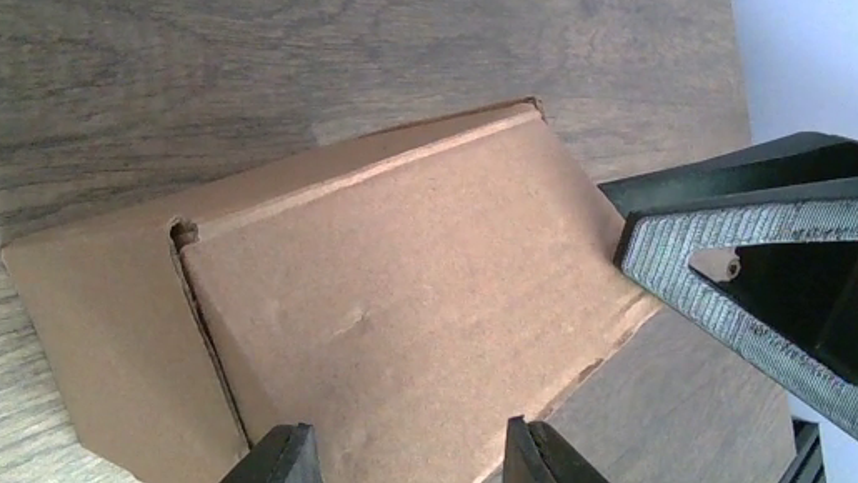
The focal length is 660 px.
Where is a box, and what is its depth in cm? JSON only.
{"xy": [399, 290], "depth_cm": 12.1}
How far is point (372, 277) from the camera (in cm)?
11.9
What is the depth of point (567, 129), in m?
0.37
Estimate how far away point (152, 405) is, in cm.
13.0
